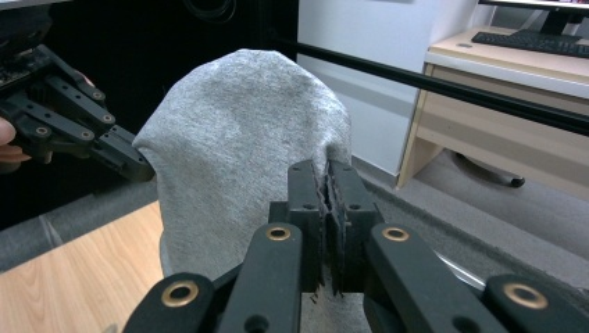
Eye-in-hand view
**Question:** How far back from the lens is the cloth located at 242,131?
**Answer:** 16.2 centimetres

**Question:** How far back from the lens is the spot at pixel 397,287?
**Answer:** 5.6 centimetres

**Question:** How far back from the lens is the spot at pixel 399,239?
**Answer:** 6.6 centimetres

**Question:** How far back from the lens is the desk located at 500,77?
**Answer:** 106.1 centimetres

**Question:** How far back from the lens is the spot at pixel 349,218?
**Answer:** 7.6 centimetres

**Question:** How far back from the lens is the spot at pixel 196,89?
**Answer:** 17.7 centimetres

